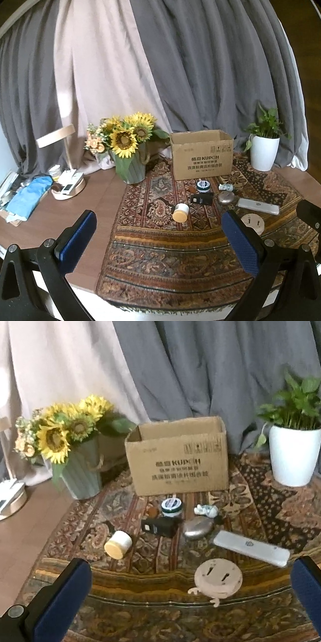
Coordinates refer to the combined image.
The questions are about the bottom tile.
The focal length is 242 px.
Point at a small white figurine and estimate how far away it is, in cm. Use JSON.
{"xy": [206, 511], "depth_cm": 49.3}
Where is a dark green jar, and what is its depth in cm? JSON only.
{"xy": [171, 508], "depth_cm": 51.4}
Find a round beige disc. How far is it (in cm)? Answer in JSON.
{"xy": [218, 578], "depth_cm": 32.5}
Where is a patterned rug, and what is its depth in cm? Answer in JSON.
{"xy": [186, 610], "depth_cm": 31.7}
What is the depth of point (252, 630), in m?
0.28
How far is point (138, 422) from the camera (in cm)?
67.9
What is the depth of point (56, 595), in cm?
7.4
